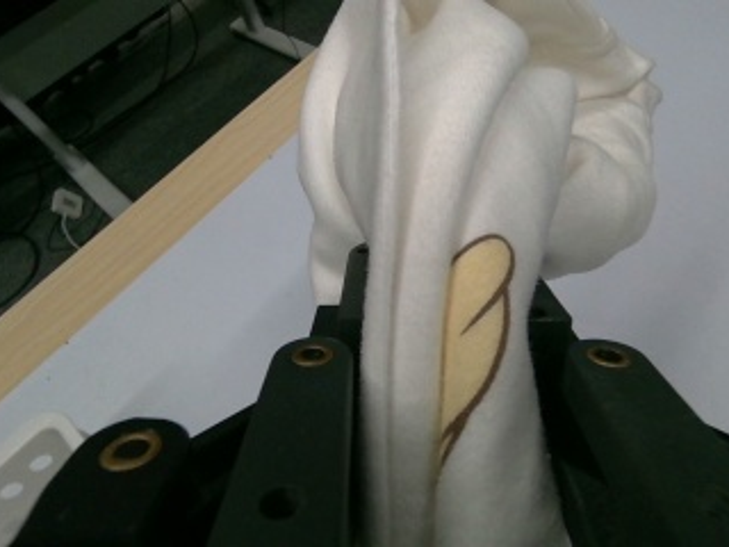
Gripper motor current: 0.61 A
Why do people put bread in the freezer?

Freezing bread keeps it from going stale or mouldy for longer.

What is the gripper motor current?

The gripper motor current is 0.61 A.

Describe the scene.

A black gripper is holding a bunched-up piece of white fabric with a yellow and brown printed design. Below it is a pale surface with a light wooden edge. Beyond the edge, cables and metal legs can be seen over a dark floor.

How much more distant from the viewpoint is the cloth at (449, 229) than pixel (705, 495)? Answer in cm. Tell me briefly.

Close to 2.7 cm.

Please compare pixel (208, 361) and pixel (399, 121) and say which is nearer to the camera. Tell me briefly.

Looks like pixel (399, 121).

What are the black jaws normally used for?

Gripping and holding objects.

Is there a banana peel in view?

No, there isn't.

